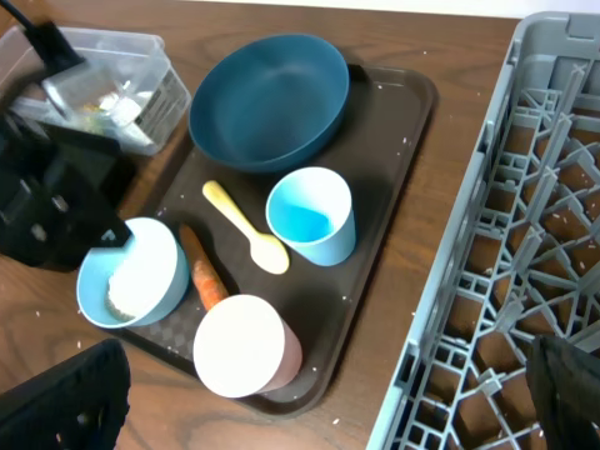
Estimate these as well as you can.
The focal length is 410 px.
The black tray at <314, 294> — how far ahead of the fingertips along the approach axis? Reply in plain English.

10.5 inches ahead.

can u tell if the spoon at <269, 254> is left or right of gripper
Reply in plain English.

It's left for the spoon at <269, 254>.

Is the spoon at <269, 254> beyond where the jaws end up after a 5.2 inches advance along their pointing direction? Answer yes or no.

yes

how much left or right till im lined up with the black tray at <314, 294>
Reply in plain English.

0.3 inches left, approximately.

